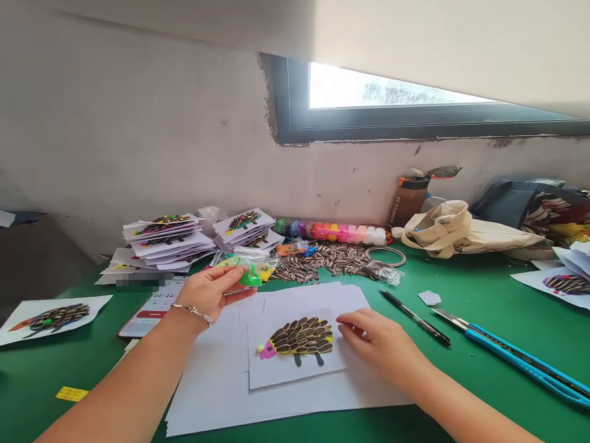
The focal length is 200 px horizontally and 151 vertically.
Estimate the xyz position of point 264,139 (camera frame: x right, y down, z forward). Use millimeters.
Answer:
(-74, -263, 500)

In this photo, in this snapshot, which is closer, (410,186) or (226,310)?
(226,310)

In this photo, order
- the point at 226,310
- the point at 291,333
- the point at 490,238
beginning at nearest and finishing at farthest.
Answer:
the point at 291,333 < the point at 226,310 < the point at 490,238

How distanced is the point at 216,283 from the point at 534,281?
0.627 meters

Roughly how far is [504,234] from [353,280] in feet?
1.187

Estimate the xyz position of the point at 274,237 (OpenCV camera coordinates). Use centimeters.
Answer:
(-6.0, 6.1, 57.1)

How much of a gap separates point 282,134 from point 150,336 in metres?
0.544

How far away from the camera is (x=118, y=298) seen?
1.781 ft

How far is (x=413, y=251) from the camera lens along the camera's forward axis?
530mm

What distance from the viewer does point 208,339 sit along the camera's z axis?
1.008 feet

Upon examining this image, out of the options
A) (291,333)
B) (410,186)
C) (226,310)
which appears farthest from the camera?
(410,186)

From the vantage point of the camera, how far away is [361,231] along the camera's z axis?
547 millimetres

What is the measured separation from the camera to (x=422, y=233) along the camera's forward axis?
50.6cm

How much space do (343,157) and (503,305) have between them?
51.6cm

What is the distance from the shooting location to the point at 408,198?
55.5 centimetres

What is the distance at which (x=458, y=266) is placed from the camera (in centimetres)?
48.7

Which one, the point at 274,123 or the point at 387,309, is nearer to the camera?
the point at 387,309

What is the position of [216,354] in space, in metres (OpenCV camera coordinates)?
(-0.116, 0.261, 0.284)

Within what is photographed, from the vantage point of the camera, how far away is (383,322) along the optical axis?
26.7cm

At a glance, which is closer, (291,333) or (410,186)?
(291,333)

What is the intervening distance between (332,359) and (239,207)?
1.680 feet

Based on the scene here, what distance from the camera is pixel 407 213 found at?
0.570 meters

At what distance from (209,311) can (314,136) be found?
0.517 meters
